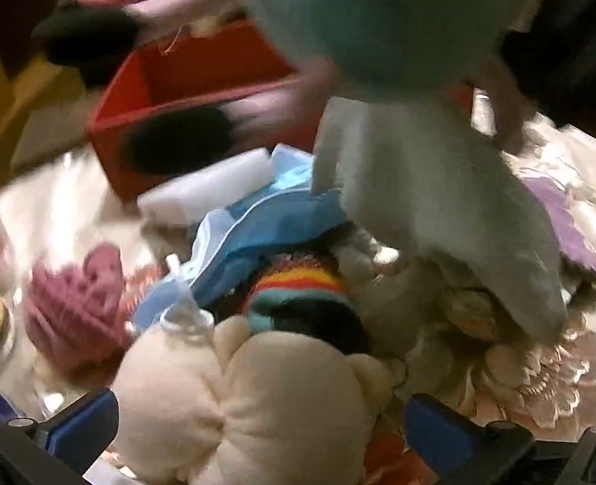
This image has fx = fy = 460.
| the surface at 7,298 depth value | 28 cm |
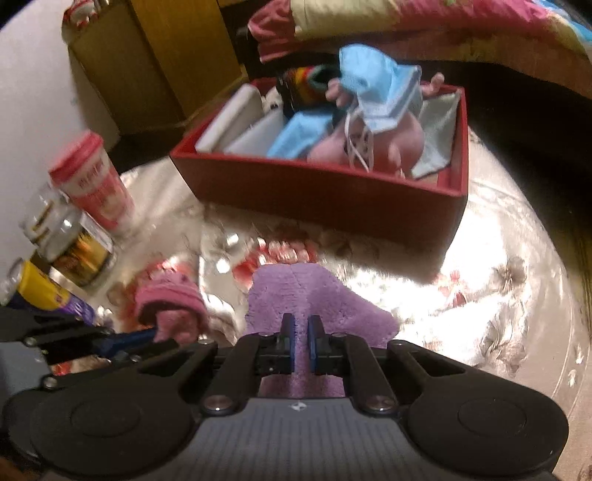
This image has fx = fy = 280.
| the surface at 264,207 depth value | 27 cm |
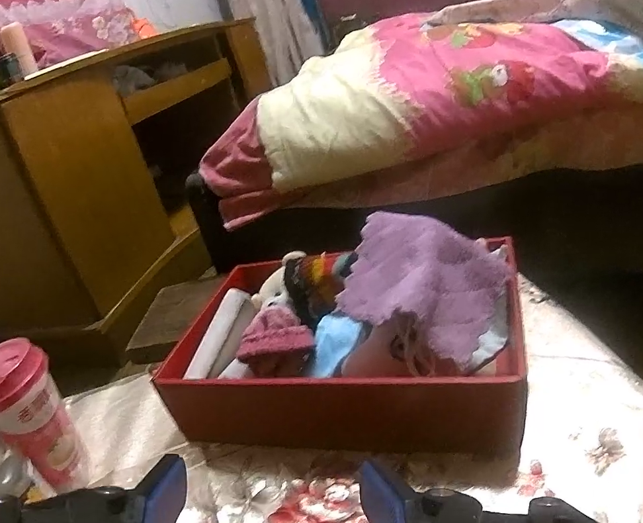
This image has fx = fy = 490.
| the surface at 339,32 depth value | 254 cm |
